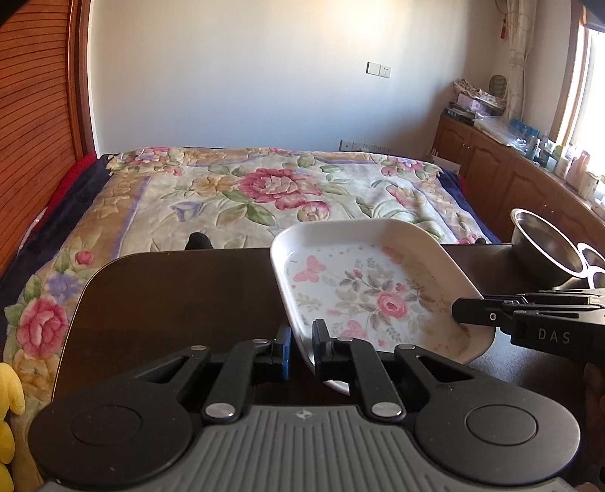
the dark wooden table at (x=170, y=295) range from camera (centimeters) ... 17.6
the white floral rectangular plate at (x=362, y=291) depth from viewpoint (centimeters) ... 19.7
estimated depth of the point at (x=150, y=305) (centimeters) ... 16.7
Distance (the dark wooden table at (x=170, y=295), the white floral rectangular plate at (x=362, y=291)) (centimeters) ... 13.5
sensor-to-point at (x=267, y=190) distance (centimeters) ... 83.8
